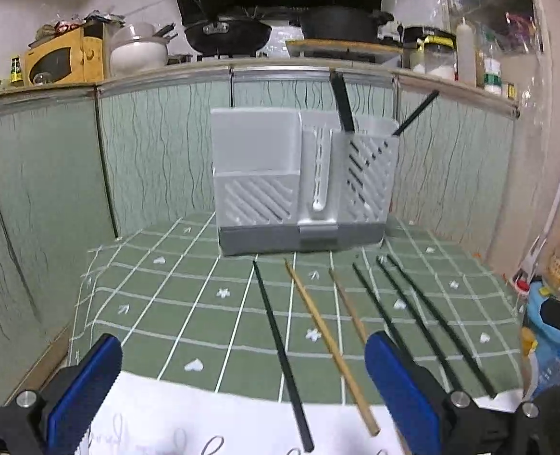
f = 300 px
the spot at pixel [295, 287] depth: 12.8 in.
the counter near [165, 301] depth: 11.3 in.
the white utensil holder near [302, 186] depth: 14.5 in.
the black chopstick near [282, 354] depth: 9.2 in.
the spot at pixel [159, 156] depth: 32.7 in.
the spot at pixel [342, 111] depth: 12.4 in.
